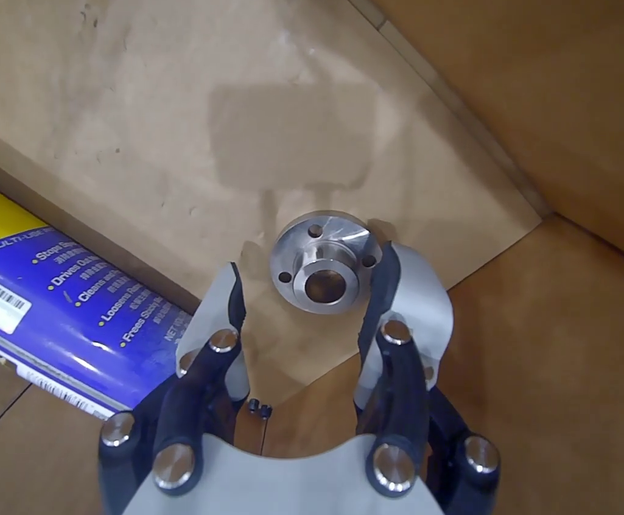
30 centimetres: is the metal flange hub seen at (321, 266) farther than that from the camera? Answer in JSON.
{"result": false}
What's the range from the camera to the spray can seen at (22, 298), in cm? Answer in JSON.
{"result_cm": 10.5}
In this image, which is closer: the spot at pixel (539, 453) or the spot at pixel (31, 305)? Answer in JSON.
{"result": "spot at pixel (539, 453)"}
